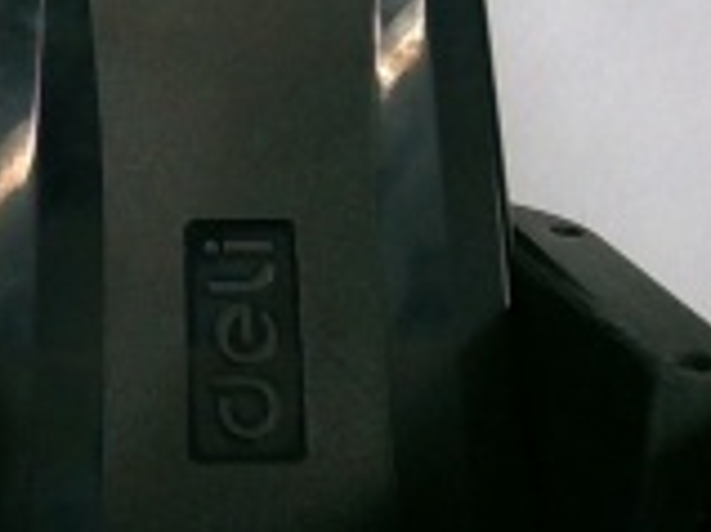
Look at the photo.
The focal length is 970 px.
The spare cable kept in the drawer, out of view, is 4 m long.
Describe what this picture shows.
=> A close-up of a dark object with a matte middle band and the sideways word "deli" in a recessed rectangle, with a black angular part beside it and a pale surface behind.
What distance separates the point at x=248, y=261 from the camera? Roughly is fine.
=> approx. 0.08 metres
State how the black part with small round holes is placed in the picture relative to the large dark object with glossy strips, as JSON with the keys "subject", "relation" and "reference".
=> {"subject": "black part with small round holes", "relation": "right of", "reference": "large dark object with glossy strips"}
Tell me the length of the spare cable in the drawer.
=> The spare cable in the drawer is 4 m long.
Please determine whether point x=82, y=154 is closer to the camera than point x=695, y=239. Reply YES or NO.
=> YES
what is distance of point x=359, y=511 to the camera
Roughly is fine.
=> approx. 0.08 metres
